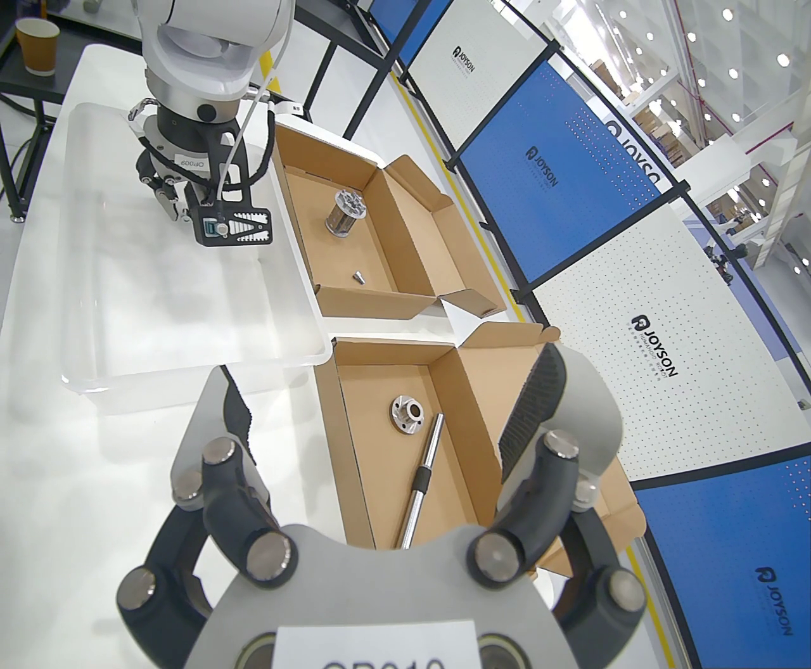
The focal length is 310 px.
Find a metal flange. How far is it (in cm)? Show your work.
Position in the image: (408, 414)
Opposite edges: (407, 396), (407, 434)
Size in pixels = 434 - 396 = 38 px
Physical size ~ 5.0 cm
Depth = focal length * physical size / size in pixels = 310 * 5.0 / 38 = 40.8 cm
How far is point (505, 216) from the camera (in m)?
2.39
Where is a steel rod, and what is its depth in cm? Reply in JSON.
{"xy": [424, 476], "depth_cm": 37.4}
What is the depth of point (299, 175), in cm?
55.8
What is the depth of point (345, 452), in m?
0.32
